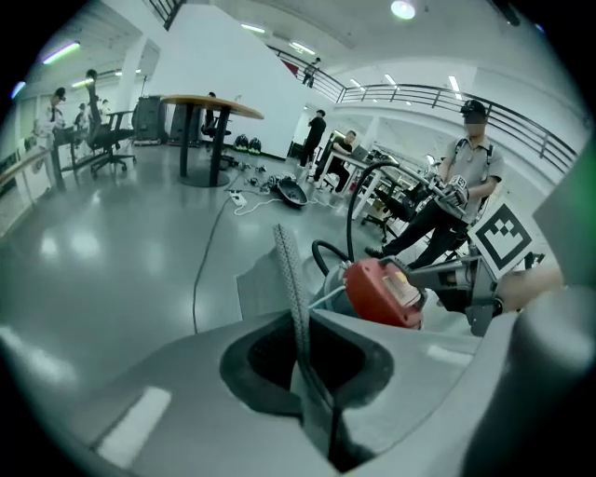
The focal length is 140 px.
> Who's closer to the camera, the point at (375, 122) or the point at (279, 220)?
point at (279, 220)
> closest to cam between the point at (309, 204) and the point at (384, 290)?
point at (384, 290)
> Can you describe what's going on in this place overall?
This is a fisheye view of a bright, open indoor space with a shiny floor, tables, chairs and a railed upper level. Several people are around the room, including one standing at the right holding some equipment. Cables and assorted gear lie on the floor, and part of a machine fills the foreground.
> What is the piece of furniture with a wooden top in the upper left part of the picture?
A round table
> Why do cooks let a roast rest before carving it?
Resting helps the meat hold on to its juices, so less runs out when it is cut.
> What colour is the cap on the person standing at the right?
The cap is black.
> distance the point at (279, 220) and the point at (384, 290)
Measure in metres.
0.97
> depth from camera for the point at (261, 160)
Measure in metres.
2.77
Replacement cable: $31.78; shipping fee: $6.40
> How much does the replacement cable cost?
The replacement cable costs $31.78.
